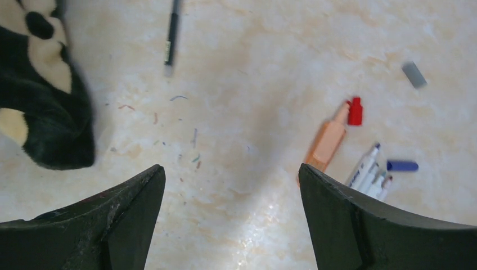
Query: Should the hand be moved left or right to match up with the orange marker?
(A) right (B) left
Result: A
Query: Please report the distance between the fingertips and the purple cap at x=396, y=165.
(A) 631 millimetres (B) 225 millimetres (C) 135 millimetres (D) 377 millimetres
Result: B
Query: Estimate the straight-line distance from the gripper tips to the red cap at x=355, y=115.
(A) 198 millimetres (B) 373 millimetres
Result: A
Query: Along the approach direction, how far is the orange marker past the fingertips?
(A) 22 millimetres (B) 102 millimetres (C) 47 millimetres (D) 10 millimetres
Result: B
